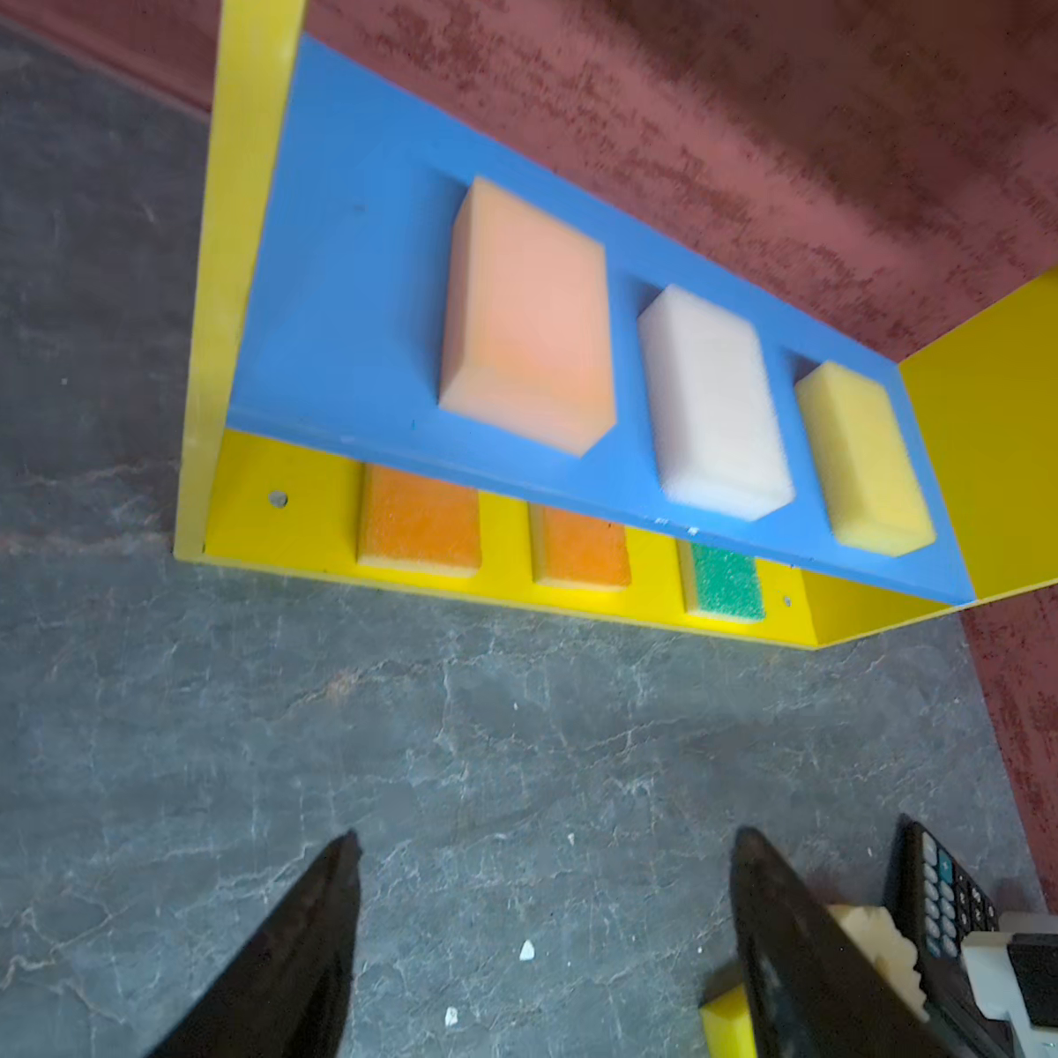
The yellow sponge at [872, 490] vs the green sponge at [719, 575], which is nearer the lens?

the yellow sponge

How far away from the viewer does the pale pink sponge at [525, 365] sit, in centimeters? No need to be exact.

24 cm

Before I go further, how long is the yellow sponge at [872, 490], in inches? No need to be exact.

5 in

